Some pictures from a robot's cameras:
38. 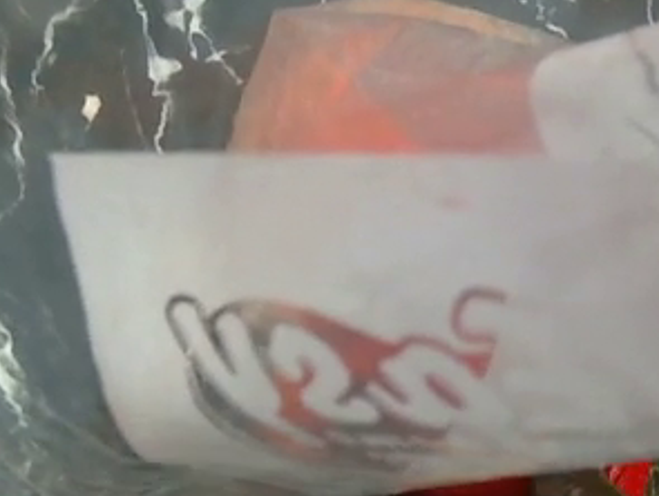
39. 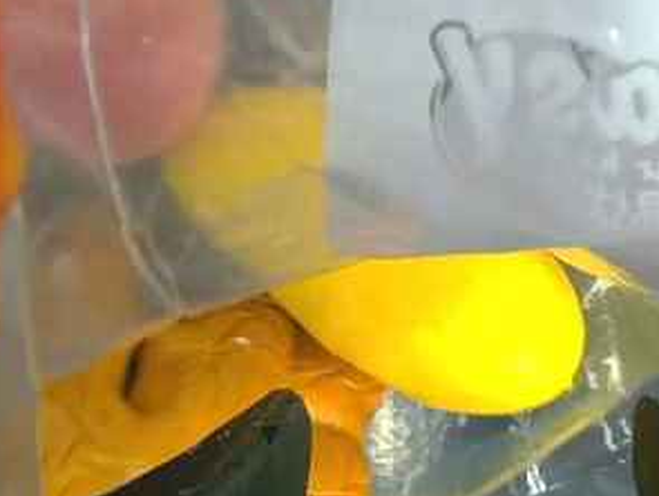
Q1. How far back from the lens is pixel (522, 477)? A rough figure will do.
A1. About 32 centimeters

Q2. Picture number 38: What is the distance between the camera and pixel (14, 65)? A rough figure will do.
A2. About 25 centimeters

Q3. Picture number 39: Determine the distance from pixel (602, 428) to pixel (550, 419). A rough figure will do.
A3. About 3 centimeters

